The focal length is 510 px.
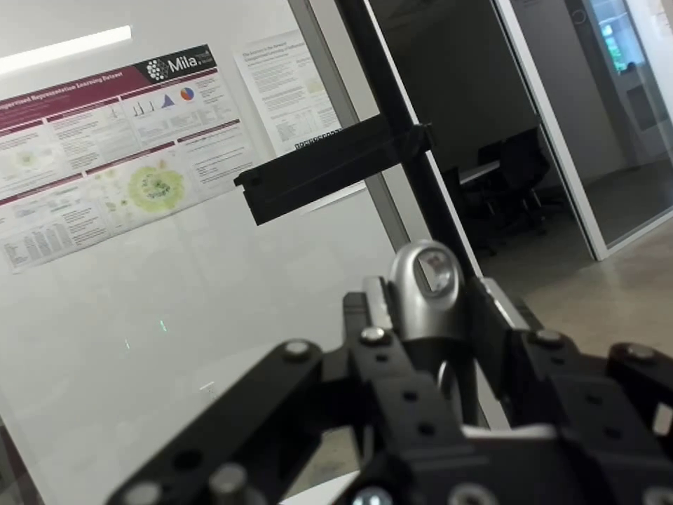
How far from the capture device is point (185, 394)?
8.041 ft

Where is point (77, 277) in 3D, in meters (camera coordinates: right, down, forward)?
(-1.159, 0.112, 2.295)

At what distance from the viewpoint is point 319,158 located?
662 millimetres

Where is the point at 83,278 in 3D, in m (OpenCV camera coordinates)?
(-1.136, 0.118, 2.305)

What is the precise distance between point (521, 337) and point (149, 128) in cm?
259.4

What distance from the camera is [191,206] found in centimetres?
252.7

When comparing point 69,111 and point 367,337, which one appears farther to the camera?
point 69,111

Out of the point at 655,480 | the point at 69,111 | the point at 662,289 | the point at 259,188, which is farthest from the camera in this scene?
the point at 662,289

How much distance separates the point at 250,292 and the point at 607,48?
13.021 feet

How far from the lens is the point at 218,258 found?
2.560m

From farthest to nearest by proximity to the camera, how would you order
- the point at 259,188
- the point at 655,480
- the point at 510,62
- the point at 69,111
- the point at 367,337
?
1. the point at 510,62
2. the point at 69,111
3. the point at 259,188
4. the point at 367,337
5. the point at 655,480

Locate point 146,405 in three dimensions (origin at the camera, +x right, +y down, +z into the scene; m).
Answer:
(-0.880, 0.709, 2.374)

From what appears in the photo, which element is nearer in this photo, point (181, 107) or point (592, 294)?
point (181, 107)

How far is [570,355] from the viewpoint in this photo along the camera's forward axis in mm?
122

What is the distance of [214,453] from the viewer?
89 mm

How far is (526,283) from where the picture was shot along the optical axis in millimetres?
4187

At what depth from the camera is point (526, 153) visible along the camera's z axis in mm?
4569

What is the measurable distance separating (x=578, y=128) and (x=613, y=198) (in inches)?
28.11

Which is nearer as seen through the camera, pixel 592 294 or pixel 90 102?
pixel 90 102

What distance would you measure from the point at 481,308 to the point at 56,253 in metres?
2.471

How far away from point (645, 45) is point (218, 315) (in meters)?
4.337

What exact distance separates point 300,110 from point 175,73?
0.663 meters

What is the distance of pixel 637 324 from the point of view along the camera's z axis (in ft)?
9.208
